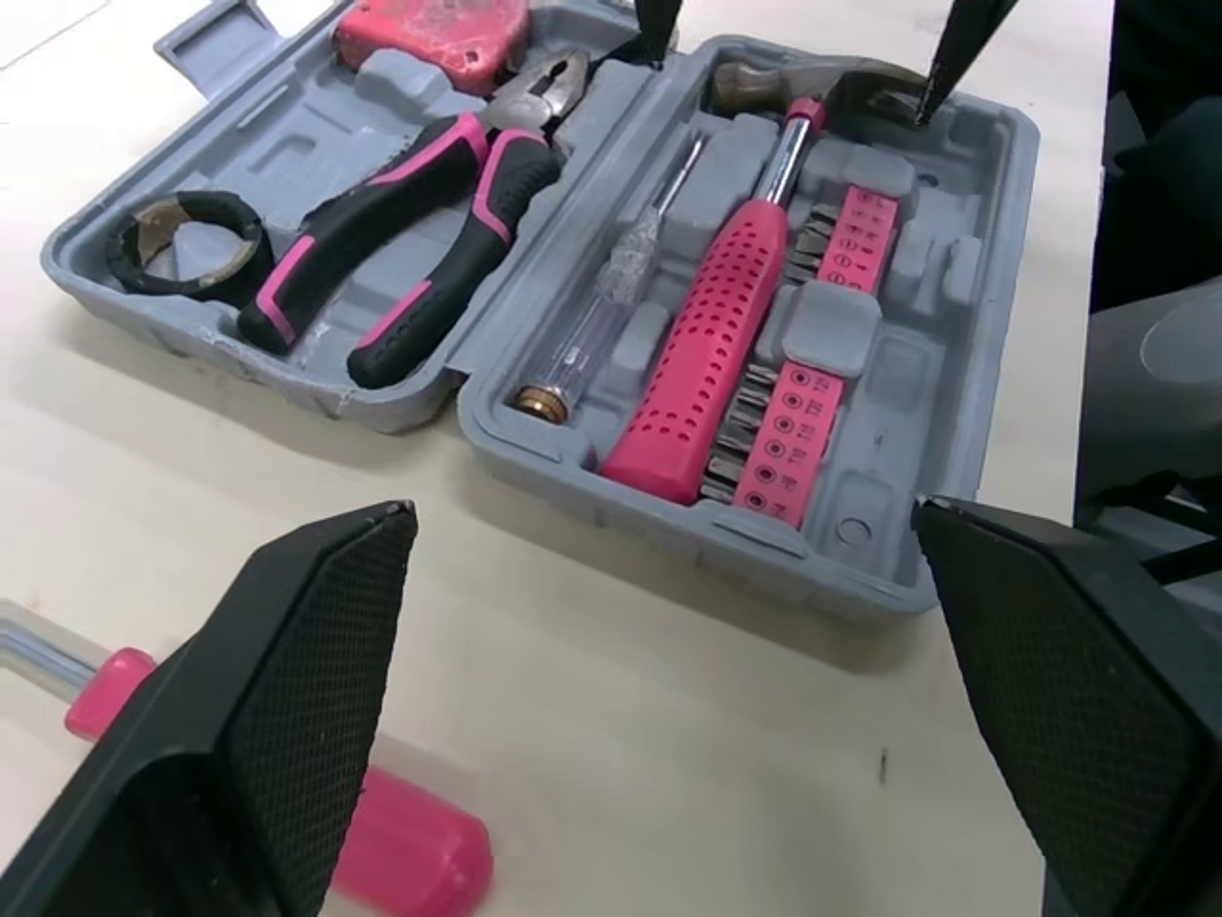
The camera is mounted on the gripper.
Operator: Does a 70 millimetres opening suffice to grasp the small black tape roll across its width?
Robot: yep
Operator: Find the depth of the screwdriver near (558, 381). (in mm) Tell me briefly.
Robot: The screwdriver near (558, 381) has a depth from the camera of 185 millimetres.
